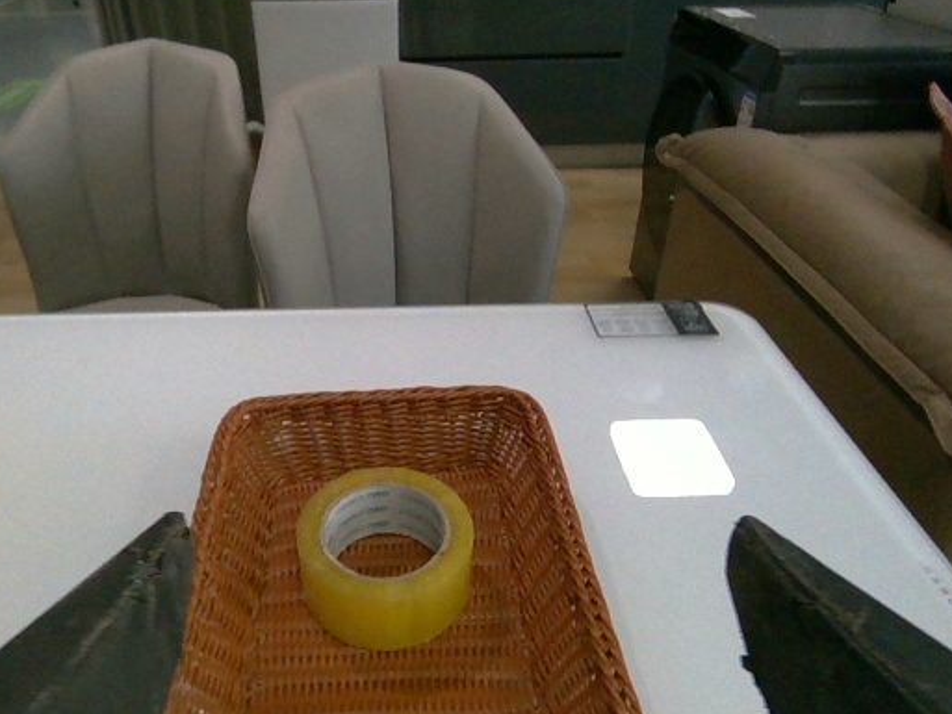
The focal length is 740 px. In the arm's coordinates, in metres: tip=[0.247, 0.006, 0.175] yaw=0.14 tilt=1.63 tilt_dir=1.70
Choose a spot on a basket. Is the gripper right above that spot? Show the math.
Basket: at (244, 661)
Where the gripper would land: below the picture
Error right in the picture ≈ -0.108 m
Error up in the picture ≈ 0.230 m
Picture right, in the arm's axes = (cos(yaw), sin(yaw)) = (cos(0.14), sin(0.14)) = (0.990, 0.140)
Picture up, in the arm's axes = (-sin(yaw), cos(yaw)) = (-0.140, 0.990)
Move = error right × picture right + error up × picture up = -0.108 × (0.990, 0.140) + 0.230 × (-0.140, 0.990) = (-0.139, 0.213) m
New position = tip + move = (0.247, 0.006) + (-0.139, 0.213) = (0.108, 0.219) m
Length of the move = √((-0.139)² + 0.213²) = 0.254 m
Lined up (within 0.02 m)? 0.254 ≥ 0.02, so no
